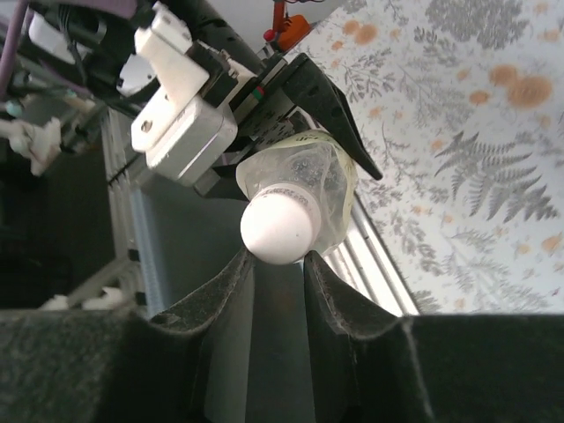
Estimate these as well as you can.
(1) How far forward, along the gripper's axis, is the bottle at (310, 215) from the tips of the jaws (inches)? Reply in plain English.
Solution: In the gripper's forward direction, the gap from the tips to the bottle at (310, 215) measures 0.2 in.
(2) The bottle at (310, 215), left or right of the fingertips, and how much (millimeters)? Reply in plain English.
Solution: The left-right offset of the bottle at (310, 215) with respect to the end effector is 12 mm right.
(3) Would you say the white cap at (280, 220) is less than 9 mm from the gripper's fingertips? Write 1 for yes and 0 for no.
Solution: 0
